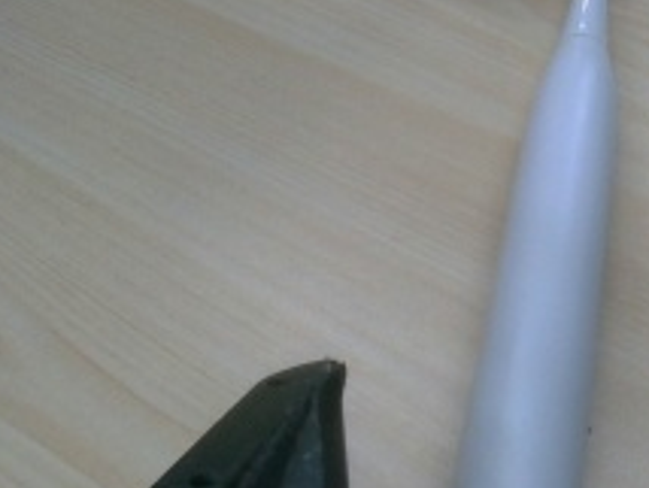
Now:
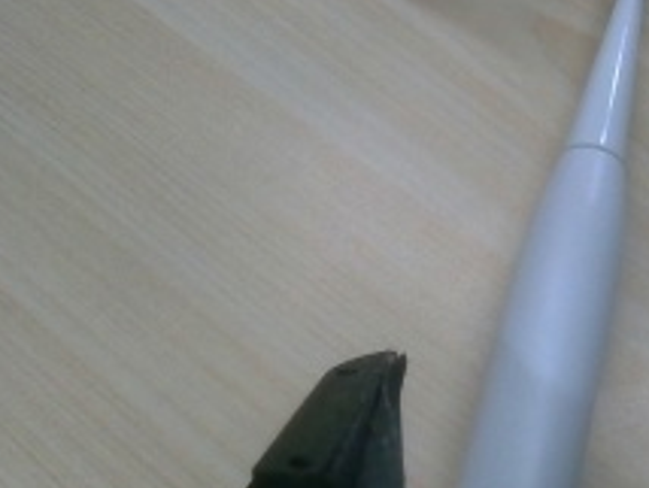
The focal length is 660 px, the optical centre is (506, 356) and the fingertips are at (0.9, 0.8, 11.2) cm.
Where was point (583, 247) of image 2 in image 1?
[587, 110]
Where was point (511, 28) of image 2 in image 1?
out of view
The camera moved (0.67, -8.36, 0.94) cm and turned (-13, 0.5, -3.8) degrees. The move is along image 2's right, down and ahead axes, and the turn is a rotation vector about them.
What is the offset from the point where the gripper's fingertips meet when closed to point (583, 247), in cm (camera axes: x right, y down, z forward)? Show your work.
Match in image 1: (587, 110)
Lens distortion: small
Corrected for the turn = (587, 110) rotated by (13, -0.5, 3.8) degrees = (614, -72)
Shift in y = -72 − 247 = -319 px
Pixels from centre = -72 − 356 = -428 px
Depth = (focal length × move down − pixels from centre × move ahead) / shift = (660 × (-8.36) − (-428) × 0.94) / (-319) = (-5517.6 − (-402.32)) / (-319) = -5115.28 / (-319) = 16.0 cm
Right of the camera = (x − centre x) × depth / focal length = (583 − 506) × 16.0 / 660 = 1.9 cm
Down from the camera = (y − centre y) × depth / focal length = (247 − 356) × 16.0 / 660 = -2.6 cm
From the fingertips = (right, down, depth) − fingertips = (1.9, -2.6, 16.0) − (0.9, 0.8, 11.2) = (1.0, -3.4, 4.8) cm
Between the fingers? no
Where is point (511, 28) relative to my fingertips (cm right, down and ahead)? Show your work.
Match in image 1: out of view, so can't triangulate
Estimated depth ≈ 19.1 cm
Right of the camera = (x − centre x) × depth / focal length = (511 − 506) × 19.1 / 660 = 0.1 cm
Down from the camera = (y − centre y) × depth / focal length = (28 − 356) × 19.1 / 660 = -9.5 cm
From the fingertips = (right, down, depth) − fingertips = (0.1, -9.5, 19.1) − (0.9, 0.8, 11.2) = (-0.8, -10.3, 7.9) cm
Between the fingers? no
